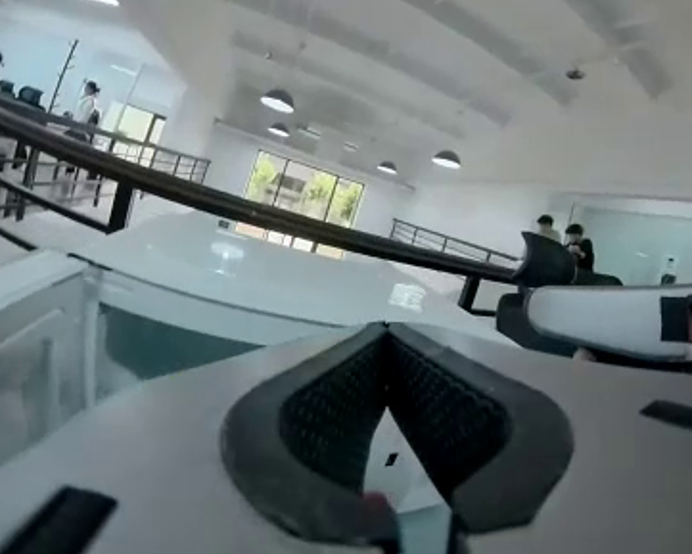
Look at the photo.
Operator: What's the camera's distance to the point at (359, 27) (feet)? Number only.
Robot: 11
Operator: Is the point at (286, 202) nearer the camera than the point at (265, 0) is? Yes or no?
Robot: No
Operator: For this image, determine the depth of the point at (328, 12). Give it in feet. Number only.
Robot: 10
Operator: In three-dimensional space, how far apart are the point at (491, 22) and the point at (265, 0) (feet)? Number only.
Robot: 11
